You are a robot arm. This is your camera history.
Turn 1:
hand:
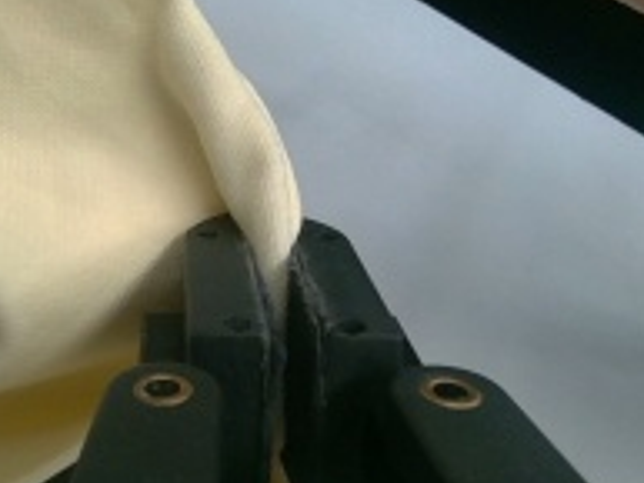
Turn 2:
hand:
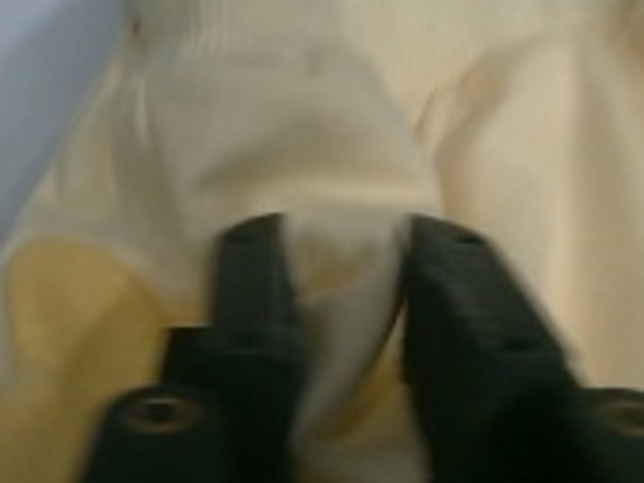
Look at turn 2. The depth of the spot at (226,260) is 3.7 inches.
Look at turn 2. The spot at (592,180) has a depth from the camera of 6.6 inches.
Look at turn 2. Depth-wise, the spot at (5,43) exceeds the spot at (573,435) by 4.8 inches.
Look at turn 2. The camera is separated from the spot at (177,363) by 3.2 inches.
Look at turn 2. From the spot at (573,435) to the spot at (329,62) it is 3.1 inches.
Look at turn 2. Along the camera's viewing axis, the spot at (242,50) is 5.2 inches out.
